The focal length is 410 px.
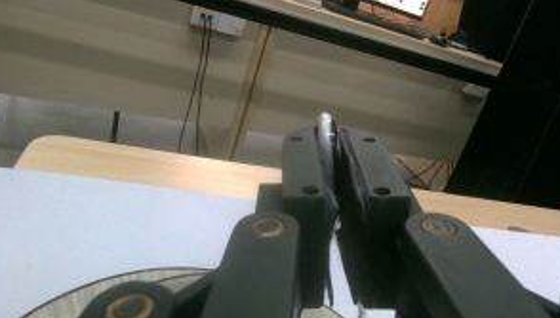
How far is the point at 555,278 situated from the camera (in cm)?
38.1

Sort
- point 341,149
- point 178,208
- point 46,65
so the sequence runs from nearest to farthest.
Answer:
1. point 341,149
2. point 178,208
3. point 46,65

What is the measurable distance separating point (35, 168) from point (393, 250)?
338 mm

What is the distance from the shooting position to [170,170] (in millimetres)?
393

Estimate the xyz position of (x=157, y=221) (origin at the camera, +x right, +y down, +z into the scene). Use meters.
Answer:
(-0.084, 0.043, 0.288)

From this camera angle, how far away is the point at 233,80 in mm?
1375

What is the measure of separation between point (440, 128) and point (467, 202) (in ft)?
4.254

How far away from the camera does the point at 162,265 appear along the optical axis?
0.255m

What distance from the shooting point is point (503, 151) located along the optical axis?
4.530 ft

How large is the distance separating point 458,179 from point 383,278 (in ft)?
4.891

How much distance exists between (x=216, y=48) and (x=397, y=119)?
2.561 feet

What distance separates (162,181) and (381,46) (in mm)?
868

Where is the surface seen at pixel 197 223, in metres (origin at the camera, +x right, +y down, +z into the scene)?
(-0.059, 0.046, 0.299)

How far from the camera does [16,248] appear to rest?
0.772 feet

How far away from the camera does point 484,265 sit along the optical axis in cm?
6.2

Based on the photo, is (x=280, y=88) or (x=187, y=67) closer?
(x=187, y=67)

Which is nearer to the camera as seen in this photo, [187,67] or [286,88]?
[187,67]

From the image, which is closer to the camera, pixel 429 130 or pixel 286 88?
pixel 286 88

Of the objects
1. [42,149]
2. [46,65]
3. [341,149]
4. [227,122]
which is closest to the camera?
[341,149]

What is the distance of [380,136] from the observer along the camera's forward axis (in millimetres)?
1671

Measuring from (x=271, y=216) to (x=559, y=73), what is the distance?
150.2 centimetres

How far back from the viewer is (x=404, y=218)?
0.078 meters

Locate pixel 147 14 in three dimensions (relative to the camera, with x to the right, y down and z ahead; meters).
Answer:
(-0.386, -0.424, 1.194)
